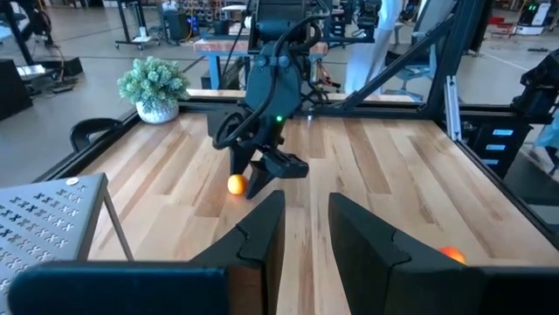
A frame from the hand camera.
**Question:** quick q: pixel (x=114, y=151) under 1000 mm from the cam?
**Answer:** yep

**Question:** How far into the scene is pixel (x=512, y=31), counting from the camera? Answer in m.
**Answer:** approx. 4.883 m

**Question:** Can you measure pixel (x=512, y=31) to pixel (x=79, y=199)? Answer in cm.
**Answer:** approx. 666.9 cm

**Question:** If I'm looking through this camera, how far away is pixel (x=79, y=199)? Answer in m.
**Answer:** approx. 0.230 m

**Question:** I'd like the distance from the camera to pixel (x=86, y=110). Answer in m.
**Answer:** approx. 3.040 m

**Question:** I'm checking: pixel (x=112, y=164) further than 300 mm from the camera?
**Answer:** yep

